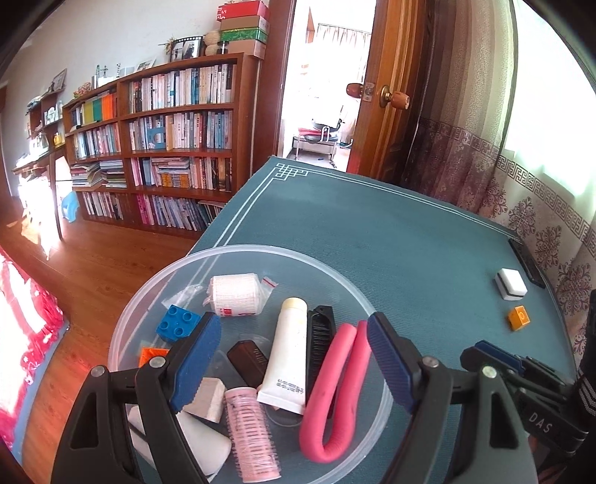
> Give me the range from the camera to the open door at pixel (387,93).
around 0.466 metres
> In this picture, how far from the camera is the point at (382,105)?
around 0.500 metres
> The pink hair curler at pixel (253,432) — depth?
around 0.110 metres
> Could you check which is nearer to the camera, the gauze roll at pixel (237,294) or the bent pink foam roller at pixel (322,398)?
the bent pink foam roller
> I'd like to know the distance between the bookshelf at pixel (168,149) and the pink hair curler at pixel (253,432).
around 1.361 metres
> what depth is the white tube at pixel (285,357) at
around 0.148 metres
